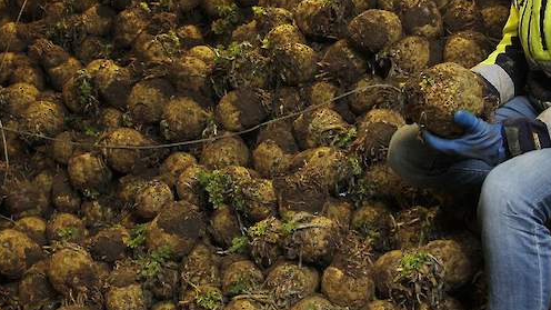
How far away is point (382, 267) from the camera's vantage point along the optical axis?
10.8ft

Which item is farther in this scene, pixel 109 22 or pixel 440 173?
pixel 109 22

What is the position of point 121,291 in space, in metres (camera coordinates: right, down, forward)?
(-0.60, 0.53, 3.51)

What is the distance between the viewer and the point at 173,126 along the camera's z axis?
4.11 m

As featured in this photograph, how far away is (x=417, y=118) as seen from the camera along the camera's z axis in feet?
9.53

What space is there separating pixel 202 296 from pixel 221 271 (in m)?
0.16

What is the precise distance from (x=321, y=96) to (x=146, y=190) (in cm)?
88

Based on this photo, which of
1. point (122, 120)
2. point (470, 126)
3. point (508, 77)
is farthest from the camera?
point (122, 120)

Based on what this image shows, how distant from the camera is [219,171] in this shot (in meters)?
3.80

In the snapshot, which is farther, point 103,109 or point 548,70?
point 103,109

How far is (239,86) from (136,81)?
0.59m

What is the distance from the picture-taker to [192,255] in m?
3.59

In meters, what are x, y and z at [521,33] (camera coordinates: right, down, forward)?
(0.86, -0.43, 3.17)

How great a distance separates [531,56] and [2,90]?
8.83 ft

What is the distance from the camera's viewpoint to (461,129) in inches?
111

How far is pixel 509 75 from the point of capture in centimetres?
335

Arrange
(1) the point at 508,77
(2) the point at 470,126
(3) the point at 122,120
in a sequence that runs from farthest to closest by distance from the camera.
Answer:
(3) the point at 122,120
(1) the point at 508,77
(2) the point at 470,126

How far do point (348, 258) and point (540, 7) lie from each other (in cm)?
113

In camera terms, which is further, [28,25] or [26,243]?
[28,25]

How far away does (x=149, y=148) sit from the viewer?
4.14m

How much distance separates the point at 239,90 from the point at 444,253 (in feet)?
4.38

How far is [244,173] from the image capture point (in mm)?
3747

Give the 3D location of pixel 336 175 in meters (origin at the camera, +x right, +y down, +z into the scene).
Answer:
(0.24, 0.08, 3.61)
